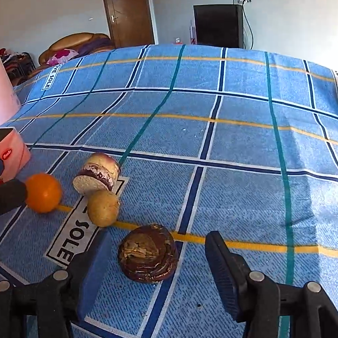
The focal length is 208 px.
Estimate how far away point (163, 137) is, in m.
0.22
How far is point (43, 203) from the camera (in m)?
0.16
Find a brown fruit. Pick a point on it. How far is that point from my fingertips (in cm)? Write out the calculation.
Where the fingertips would meet: at (158, 238), depth ≈ 12.9 cm
Brown fruit: at (148, 253), depth ≈ 11.2 cm
Forward = object depth - fingertip depth = 11.2 - 12.9 = -1.7 cm
Right of the fingertips ≈ -0.6 cm
Down from the fingertips ≈ 0.4 cm
Total distance = sqrt(forward^2 + right^2 + down^2) = sqrt((-1.7)^2 + (-0.6)^2 + 0.4^2) = 1.8 cm
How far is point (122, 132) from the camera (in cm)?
24.1
